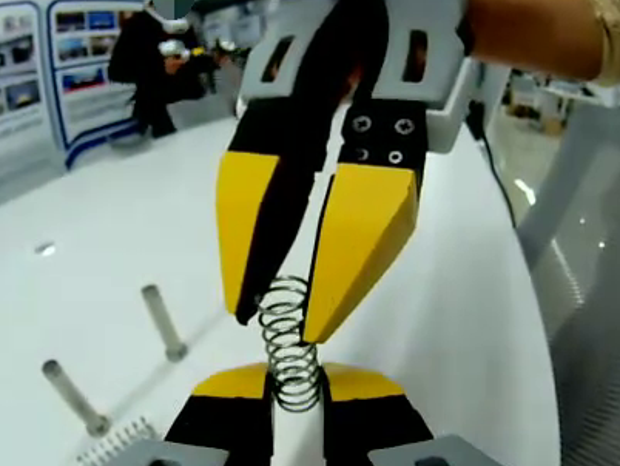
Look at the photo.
The real-world distance between point column 108, row 283 and point column 461, row 53 is approximately 34.8 cm.
Measured from the camera, the farther of point column 84, row 401 and point column 108, row 283 is point column 108, row 283.
In the comparison between point column 468, row 226 and point column 387, row 88, the closer to the camera is point column 387, row 88.
Point column 16, row 108 is at a depth of 131.8 cm.
The camera's distance to point column 238, row 391 comes out to 8.5 cm.
As the crow flies, point column 238, row 391 to point column 468, row 226 is 32.8 cm.
Measured point to point, point column 16, row 108 and point column 84, row 401 are 225.4 cm apart.
Point column 461, row 53 lies at roughly 8.3 cm from the camera.
